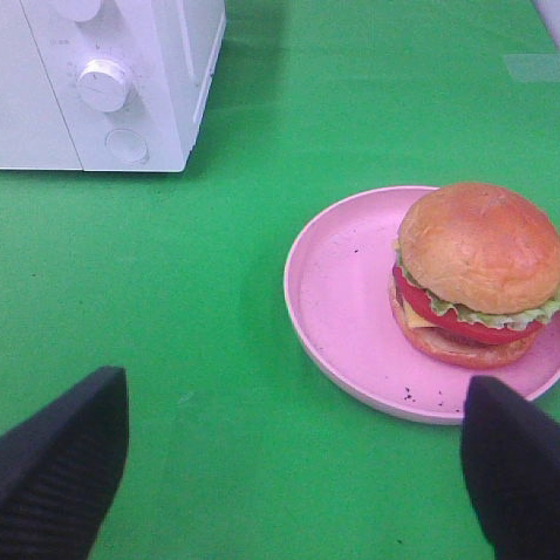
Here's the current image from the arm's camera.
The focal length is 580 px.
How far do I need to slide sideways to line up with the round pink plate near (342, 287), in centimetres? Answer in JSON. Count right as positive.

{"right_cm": 3.8}

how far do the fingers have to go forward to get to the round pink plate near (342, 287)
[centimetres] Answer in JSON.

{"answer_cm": 30.9}

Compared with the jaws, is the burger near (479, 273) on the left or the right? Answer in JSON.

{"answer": "right"}

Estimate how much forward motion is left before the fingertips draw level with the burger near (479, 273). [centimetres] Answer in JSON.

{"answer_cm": 21.5}

